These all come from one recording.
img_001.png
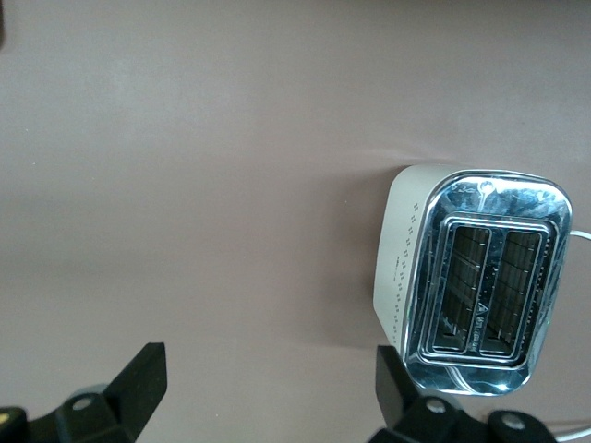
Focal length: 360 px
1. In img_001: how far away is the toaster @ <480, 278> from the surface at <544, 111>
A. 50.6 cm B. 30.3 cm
B. 30.3 cm
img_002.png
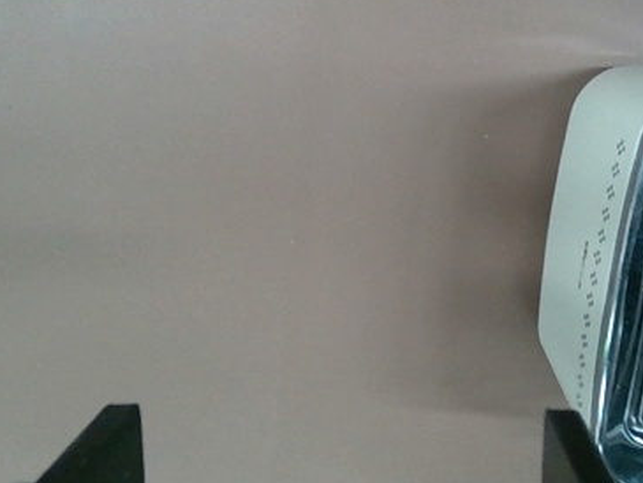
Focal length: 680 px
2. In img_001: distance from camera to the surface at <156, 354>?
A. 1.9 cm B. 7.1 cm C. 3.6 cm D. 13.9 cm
D. 13.9 cm
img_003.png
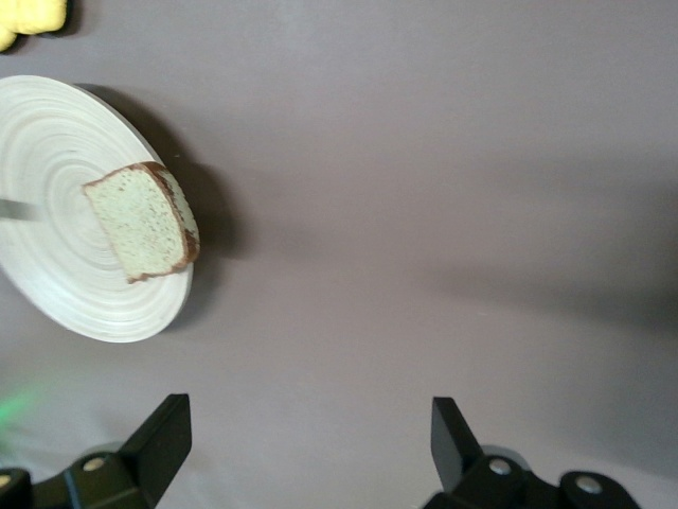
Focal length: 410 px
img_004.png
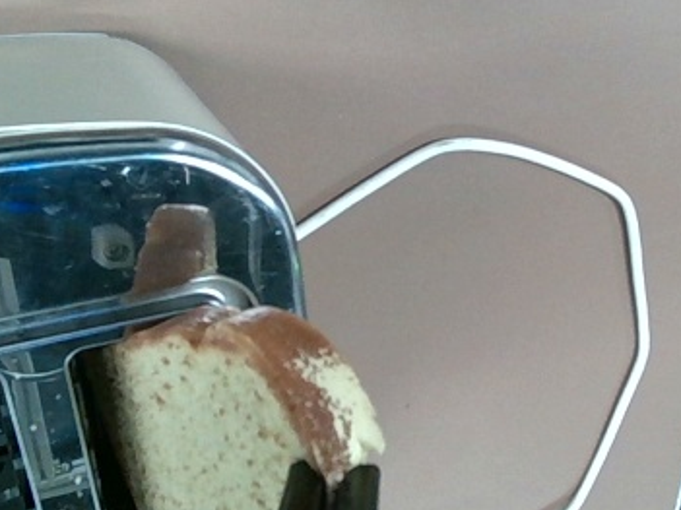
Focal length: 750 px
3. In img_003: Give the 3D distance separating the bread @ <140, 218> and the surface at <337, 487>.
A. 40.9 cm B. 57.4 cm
A. 40.9 cm
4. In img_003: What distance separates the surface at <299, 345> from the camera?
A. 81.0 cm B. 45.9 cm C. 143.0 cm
B. 45.9 cm
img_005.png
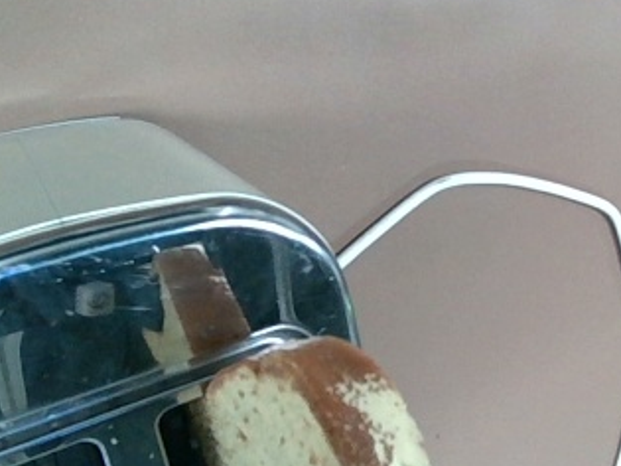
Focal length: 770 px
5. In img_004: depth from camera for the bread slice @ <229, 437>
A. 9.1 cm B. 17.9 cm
B. 17.9 cm
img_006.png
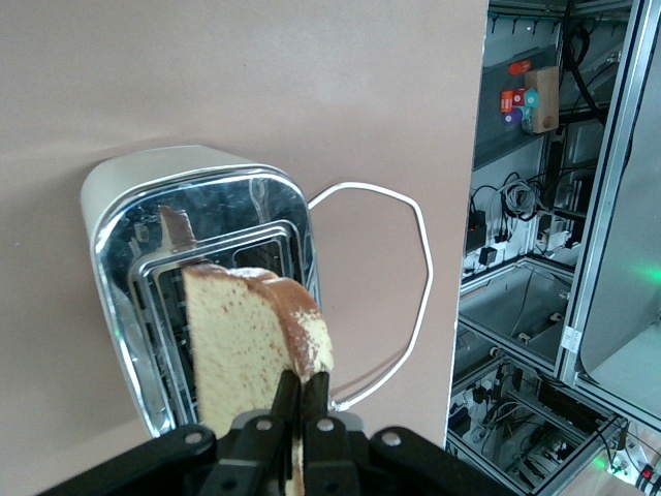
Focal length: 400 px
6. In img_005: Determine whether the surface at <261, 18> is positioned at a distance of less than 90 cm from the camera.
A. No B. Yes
B. Yes
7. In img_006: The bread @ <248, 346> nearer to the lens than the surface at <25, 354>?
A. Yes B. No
A. Yes
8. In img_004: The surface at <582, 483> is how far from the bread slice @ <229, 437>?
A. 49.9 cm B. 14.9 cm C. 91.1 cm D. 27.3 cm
A. 49.9 cm
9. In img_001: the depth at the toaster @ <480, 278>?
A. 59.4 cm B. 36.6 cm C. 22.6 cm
B. 36.6 cm
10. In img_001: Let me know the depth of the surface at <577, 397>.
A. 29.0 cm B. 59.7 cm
B. 59.7 cm
